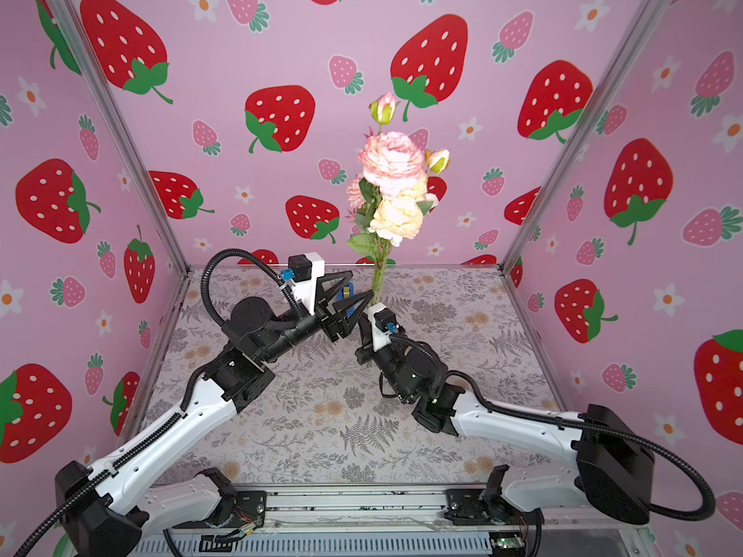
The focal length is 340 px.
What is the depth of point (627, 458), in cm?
45.0
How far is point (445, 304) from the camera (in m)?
1.129
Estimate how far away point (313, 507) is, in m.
0.767
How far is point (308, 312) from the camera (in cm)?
53.5
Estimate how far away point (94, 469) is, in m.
0.407
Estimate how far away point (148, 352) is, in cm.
104.9
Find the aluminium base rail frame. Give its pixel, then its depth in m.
(251, 521), 0.718 m
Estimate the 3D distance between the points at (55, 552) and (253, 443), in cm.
42.8
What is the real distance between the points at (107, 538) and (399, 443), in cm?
63.7
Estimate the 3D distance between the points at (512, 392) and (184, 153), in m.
1.123
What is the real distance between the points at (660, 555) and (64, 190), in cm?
145.6
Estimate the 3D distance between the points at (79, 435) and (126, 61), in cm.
82.6
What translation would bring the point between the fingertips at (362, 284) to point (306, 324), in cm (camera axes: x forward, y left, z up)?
-4.1, 9.2, -6.5
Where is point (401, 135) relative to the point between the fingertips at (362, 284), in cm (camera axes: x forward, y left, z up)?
-16.8, -3.0, 17.1
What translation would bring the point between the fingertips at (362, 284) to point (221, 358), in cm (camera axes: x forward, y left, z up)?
-5.5, 22.2, -11.6
